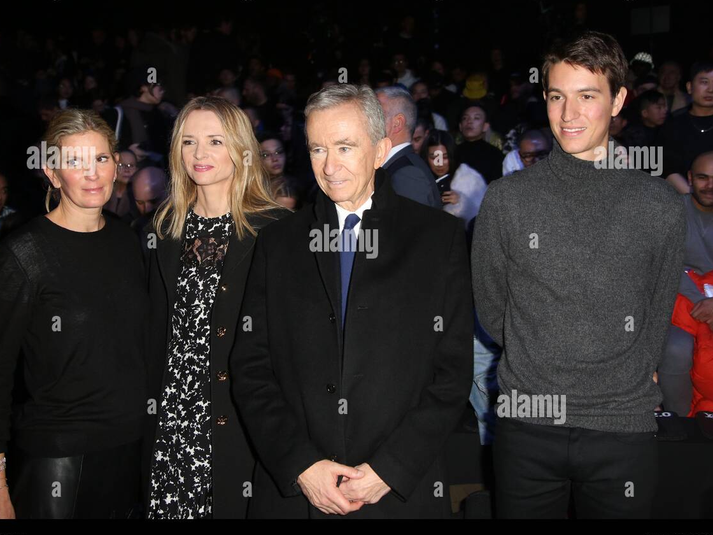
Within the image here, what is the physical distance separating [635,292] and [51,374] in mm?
1825

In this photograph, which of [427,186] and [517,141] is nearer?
[427,186]

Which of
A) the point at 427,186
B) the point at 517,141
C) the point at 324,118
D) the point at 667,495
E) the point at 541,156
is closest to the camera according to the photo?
the point at 324,118

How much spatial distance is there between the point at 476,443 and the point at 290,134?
5021 mm

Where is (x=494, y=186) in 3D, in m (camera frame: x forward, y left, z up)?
(2.42, -0.42, 0.25)

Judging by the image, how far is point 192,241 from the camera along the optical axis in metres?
2.83

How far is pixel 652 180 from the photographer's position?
2338 mm

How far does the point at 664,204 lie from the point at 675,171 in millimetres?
3614

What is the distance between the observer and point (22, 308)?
2.45 m

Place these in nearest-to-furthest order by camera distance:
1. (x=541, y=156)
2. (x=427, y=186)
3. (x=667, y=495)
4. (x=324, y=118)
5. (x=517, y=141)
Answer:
(x=324, y=118), (x=667, y=495), (x=427, y=186), (x=541, y=156), (x=517, y=141)

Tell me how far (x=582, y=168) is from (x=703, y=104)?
13.6 feet

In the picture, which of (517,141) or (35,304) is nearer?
(35,304)

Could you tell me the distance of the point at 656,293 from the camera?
7.72ft

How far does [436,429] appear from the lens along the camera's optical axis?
7.45 ft

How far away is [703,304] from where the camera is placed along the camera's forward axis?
4.33 metres

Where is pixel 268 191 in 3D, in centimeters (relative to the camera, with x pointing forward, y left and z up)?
(299, 33, 29)

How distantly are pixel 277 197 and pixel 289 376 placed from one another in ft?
8.04

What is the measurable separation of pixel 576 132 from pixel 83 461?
1826 millimetres

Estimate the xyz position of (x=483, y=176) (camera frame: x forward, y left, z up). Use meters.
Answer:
(6.47, -1.04, 0.75)

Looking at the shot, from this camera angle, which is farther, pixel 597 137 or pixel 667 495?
pixel 667 495

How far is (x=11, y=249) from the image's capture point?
2483 millimetres

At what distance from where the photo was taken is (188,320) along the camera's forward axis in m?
2.70

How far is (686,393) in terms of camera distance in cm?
427
